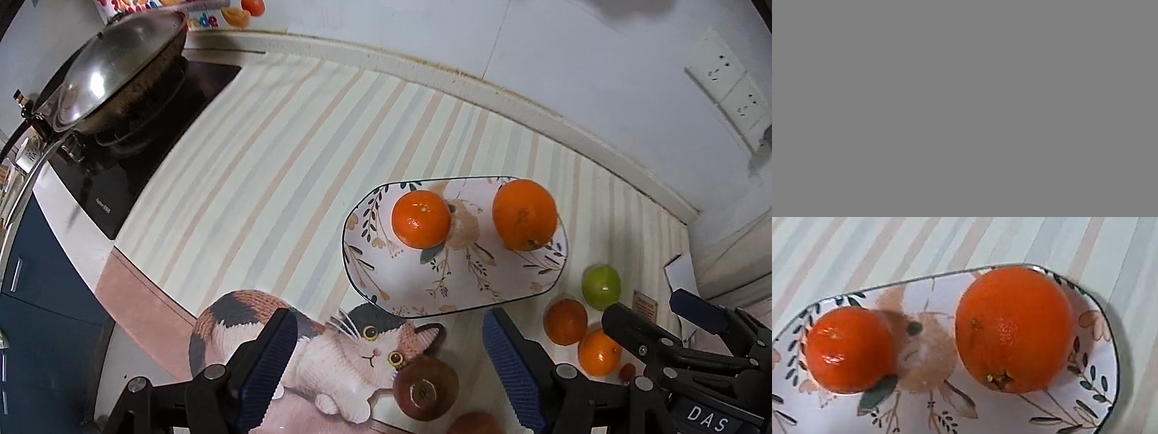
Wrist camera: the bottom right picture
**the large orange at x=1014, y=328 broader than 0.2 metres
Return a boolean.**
false

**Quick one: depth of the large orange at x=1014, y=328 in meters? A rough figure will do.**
0.26

